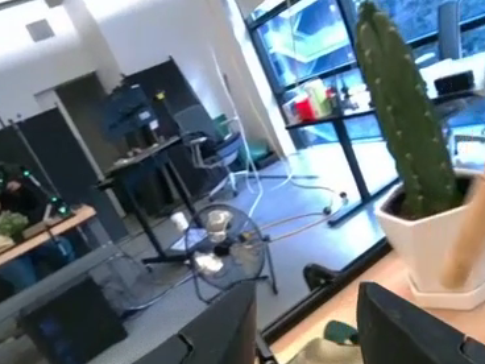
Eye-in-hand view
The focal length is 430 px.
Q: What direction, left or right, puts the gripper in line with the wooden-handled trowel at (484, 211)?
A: right
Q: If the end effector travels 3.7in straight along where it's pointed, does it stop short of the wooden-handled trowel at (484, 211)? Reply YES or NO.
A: YES
